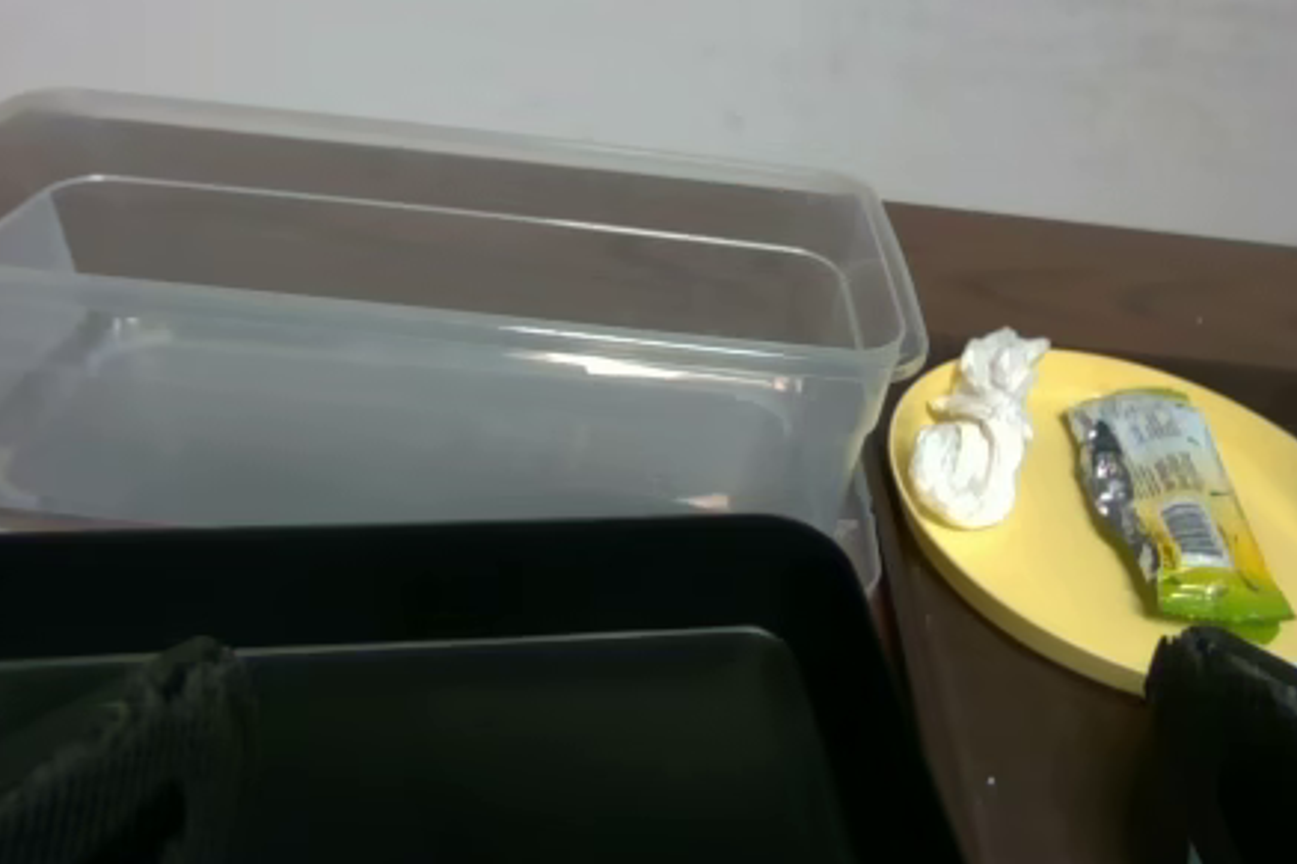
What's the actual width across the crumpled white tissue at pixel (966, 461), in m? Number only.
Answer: 0.037
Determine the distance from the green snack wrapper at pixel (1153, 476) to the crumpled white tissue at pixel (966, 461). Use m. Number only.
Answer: 0.070
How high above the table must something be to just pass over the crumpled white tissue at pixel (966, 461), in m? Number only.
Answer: 0.031
